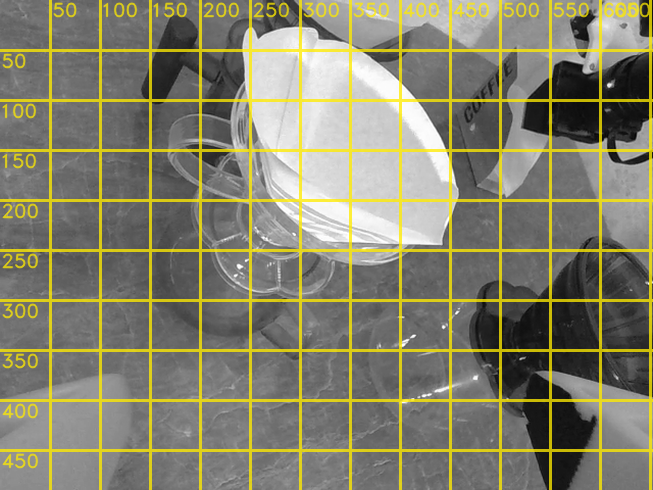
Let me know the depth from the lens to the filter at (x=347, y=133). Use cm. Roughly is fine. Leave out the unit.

17

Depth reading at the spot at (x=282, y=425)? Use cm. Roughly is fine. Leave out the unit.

29

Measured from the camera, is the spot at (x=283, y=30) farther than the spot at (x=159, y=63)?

No

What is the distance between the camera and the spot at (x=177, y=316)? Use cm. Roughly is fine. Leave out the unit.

28

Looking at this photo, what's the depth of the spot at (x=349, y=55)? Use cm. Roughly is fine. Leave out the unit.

19

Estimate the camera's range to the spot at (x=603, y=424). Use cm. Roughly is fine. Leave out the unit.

7

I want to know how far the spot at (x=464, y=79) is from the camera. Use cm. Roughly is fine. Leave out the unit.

66

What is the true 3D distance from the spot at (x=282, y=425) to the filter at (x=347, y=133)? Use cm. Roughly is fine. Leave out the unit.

21

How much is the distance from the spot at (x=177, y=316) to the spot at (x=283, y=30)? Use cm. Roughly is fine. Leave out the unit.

20

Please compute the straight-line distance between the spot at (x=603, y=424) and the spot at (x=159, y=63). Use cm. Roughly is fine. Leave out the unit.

31

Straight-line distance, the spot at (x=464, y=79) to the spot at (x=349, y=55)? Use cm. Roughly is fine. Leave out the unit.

55

